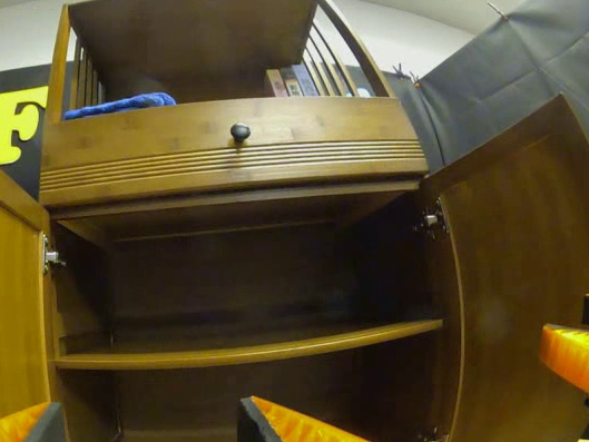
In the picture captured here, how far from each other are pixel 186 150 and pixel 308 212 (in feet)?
0.880

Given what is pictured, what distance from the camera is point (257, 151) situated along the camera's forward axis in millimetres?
483

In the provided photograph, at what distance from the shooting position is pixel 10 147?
762 mm

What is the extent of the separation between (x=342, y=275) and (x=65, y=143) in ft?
2.217

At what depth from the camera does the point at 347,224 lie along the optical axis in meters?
0.798

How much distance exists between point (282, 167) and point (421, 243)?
0.256 metres

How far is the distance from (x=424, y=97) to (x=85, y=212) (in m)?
1.432

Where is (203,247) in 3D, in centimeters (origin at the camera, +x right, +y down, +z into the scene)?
(-20.8, 7.0, 79.3)

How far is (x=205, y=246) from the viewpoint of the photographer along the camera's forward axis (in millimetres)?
795

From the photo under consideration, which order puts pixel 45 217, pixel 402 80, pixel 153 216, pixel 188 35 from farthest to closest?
pixel 402 80, pixel 188 35, pixel 153 216, pixel 45 217

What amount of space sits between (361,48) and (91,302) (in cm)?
76.4

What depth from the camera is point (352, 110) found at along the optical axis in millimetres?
545

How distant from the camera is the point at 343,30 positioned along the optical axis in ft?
2.156

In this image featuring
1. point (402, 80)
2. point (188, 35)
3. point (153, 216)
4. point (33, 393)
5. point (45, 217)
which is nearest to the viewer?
point (33, 393)

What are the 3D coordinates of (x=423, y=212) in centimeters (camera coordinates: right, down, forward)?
(20.2, -1.7, 52.5)

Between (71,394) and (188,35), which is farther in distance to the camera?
(188,35)

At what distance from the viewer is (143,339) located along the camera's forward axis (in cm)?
69.9

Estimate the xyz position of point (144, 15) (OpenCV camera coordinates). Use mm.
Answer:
(-277, -535, 629)

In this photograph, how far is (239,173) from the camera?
1.526 feet

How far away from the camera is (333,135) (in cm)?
51.9

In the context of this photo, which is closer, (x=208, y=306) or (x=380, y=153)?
(x=380, y=153)

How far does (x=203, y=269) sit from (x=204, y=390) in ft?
1.079
